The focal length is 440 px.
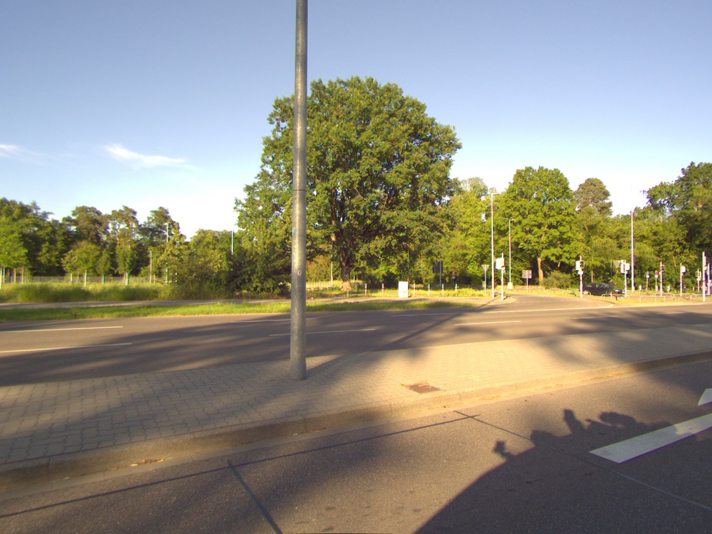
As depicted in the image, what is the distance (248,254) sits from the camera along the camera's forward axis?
26.4m

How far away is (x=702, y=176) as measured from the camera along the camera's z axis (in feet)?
253

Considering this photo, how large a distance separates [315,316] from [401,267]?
35.2m

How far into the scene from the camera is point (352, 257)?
43.6 metres

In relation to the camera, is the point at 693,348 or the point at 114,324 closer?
the point at 693,348

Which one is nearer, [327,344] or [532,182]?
[327,344]

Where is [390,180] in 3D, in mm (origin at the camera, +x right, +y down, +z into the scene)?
(2969, -7244, 38217)

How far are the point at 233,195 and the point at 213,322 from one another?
1325 inches

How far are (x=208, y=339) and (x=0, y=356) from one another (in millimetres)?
3402

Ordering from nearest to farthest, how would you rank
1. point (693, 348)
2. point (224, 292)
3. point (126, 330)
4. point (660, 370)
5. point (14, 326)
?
point (660, 370) < point (693, 348) < point (126, 330) < point (14, 326) < point (224, 292)

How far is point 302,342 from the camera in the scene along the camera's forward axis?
8802 millimetres

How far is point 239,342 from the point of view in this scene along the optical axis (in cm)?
852

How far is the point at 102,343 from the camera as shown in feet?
27.0

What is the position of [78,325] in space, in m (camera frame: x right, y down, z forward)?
(-7.17, 1.44, 11.11)

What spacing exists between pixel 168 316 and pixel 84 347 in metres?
6.41

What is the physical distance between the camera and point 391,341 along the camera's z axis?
29.7ft

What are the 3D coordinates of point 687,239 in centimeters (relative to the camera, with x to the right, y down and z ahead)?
(5811, -461, 7860)

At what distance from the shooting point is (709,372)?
22.5ft

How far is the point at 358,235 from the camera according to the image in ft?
156

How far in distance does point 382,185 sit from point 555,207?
169ft

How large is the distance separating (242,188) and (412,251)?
19.6m

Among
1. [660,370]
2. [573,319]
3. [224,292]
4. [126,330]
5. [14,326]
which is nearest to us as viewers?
[660,370]

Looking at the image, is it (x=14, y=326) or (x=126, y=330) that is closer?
(x=126, y=330)
